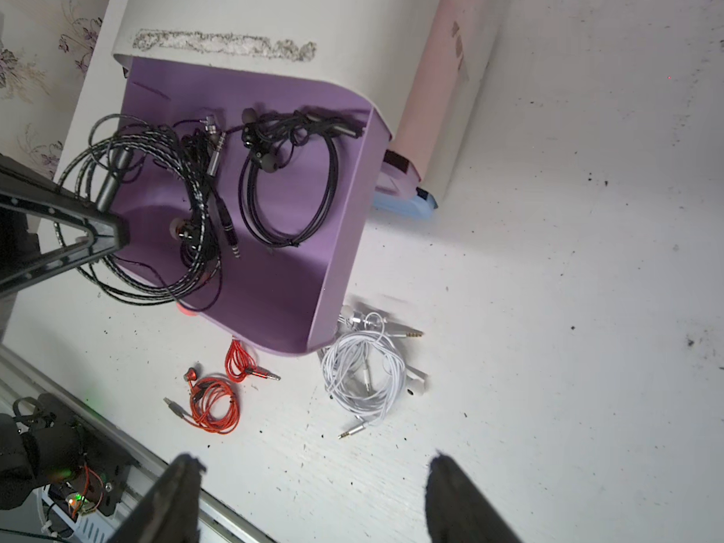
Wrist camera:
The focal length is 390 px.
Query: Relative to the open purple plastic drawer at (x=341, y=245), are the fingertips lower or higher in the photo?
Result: lower
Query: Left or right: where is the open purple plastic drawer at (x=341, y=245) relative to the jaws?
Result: right
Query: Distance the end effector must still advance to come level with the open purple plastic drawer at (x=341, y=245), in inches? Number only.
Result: 4.8
